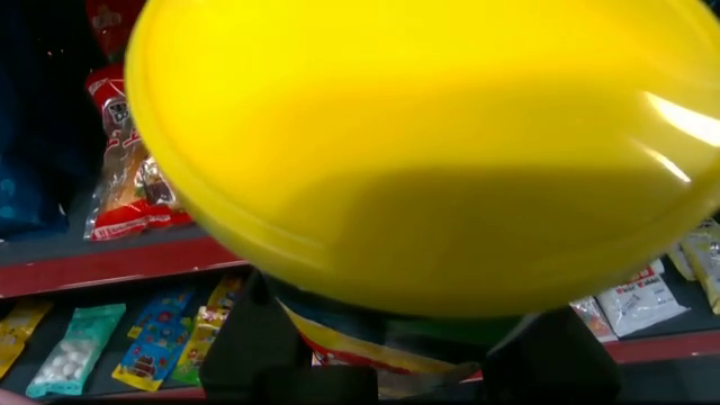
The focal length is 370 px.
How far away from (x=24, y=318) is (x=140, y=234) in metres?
0.737

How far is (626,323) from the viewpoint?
2.183 ft

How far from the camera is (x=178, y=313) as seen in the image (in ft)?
2.767

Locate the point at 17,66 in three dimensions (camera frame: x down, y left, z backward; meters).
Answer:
(-0.217, 0.519, -0.535)

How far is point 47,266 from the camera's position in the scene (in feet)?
1.521

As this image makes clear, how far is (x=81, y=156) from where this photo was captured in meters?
0.627

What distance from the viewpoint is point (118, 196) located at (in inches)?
18.39

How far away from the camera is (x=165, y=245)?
17.54 inches

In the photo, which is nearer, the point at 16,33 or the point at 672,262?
the point at 16,33

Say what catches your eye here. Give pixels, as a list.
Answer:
- yellow-lidded can [428,146]

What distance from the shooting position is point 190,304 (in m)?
0.854

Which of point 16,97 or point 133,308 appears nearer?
point 16,97

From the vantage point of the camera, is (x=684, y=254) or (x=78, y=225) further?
(x=684, y=254)

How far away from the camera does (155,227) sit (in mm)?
464

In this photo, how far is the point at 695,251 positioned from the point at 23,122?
3.957ft

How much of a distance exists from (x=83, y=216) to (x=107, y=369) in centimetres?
41.9

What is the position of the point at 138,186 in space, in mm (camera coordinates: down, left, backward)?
(-33, 287, -458)

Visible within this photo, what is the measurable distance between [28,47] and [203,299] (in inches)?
22.50
